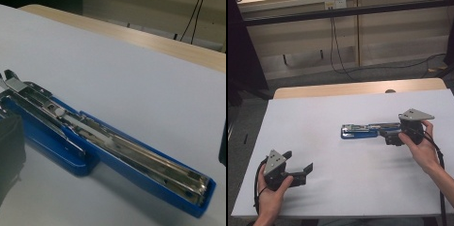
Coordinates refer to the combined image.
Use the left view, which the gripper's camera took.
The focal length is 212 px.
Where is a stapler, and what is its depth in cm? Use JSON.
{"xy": [91, 143], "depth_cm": 15.8}
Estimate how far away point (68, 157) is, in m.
0.173
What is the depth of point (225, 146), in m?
0.087
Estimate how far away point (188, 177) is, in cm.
12.8
